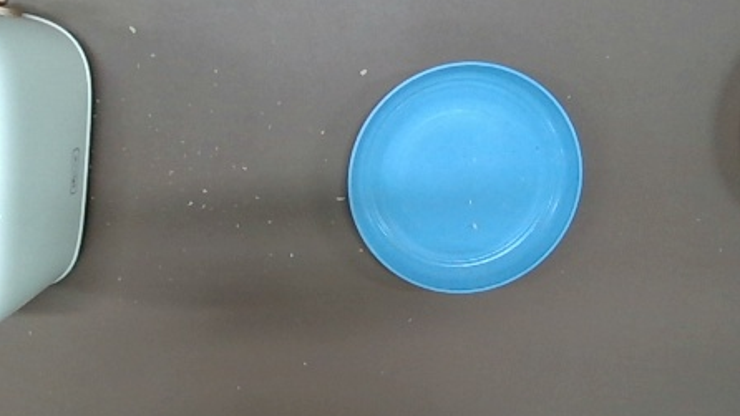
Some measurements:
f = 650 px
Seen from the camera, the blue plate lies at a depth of 55.8cm.
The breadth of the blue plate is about 19.8cm.
